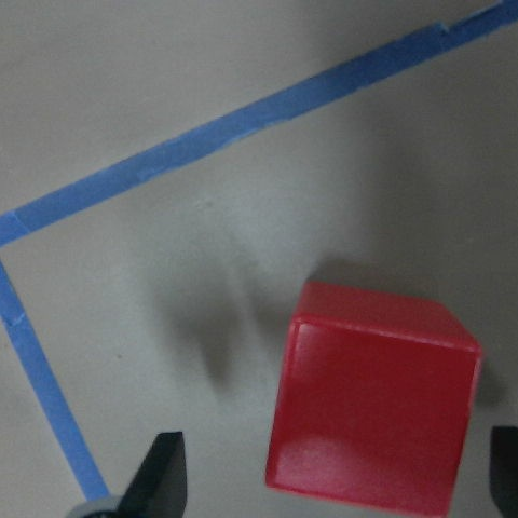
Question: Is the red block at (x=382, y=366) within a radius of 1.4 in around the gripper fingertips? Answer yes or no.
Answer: No

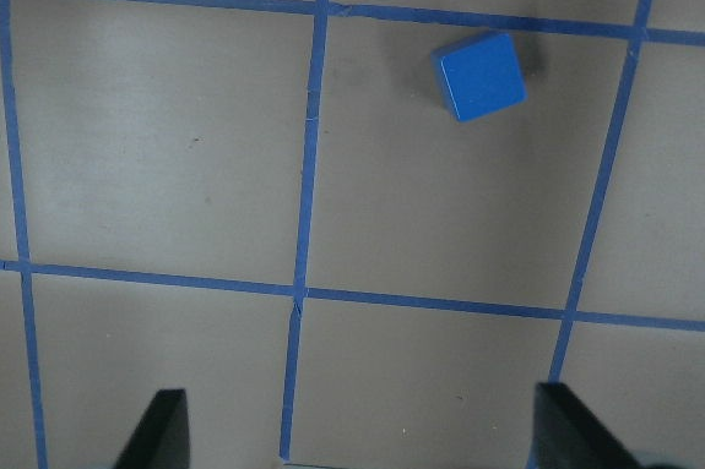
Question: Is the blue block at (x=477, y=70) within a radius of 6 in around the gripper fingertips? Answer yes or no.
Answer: No

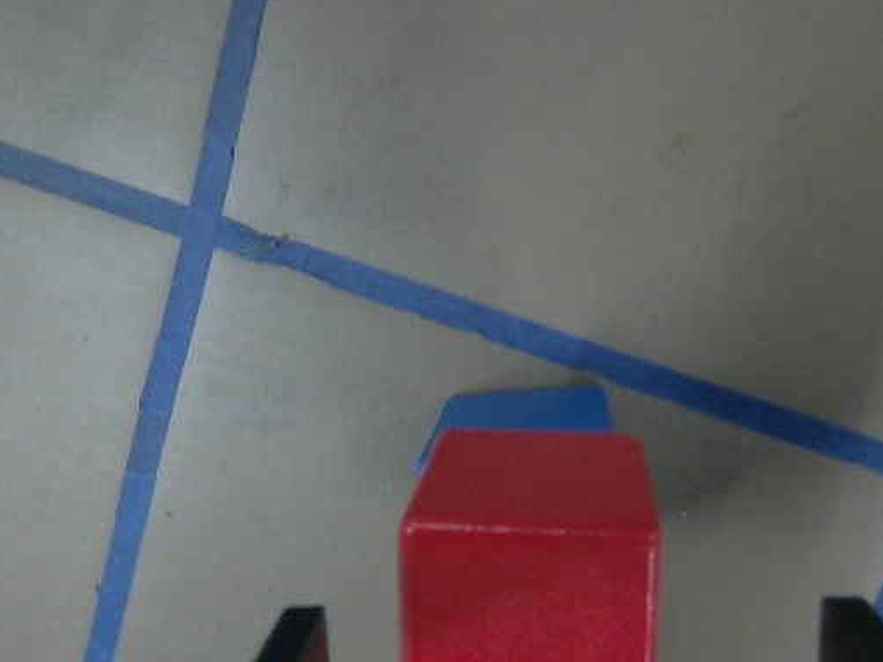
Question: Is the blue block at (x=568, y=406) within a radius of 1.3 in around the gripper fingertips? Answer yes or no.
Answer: No

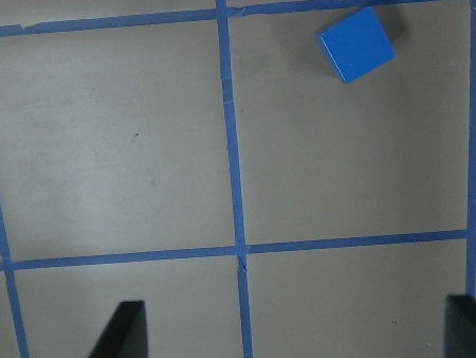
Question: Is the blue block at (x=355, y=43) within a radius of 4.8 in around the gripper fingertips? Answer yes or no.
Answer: No

